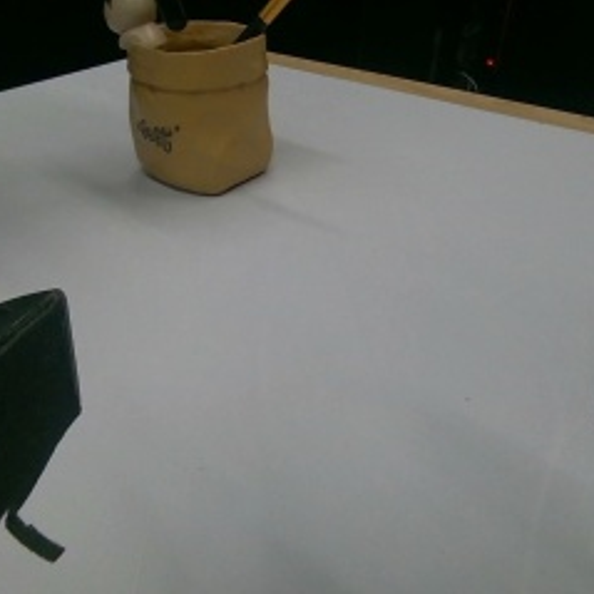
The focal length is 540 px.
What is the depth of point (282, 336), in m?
0.21
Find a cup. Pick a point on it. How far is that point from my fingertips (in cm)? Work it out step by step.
Where the fingertips would meet: at (336, 327), depth: about 11.2 cm
Cup: at (202, 137), depth: about 28.3 cm
Ahead = object depth - fingertip depth = 28.3 - 11.2 = 17.1 cm
Right of the fingertips: about -5.7 cm
Down from the fingertips: about -8.9 cm
Total distance = sqrt(ahead^2 + right^2 + down^2) = sqrt(17.1^2 + (-5.7)^2 + (-8.9)^2) = 20.1 cm
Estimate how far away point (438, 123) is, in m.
0.39
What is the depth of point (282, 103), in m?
0.43
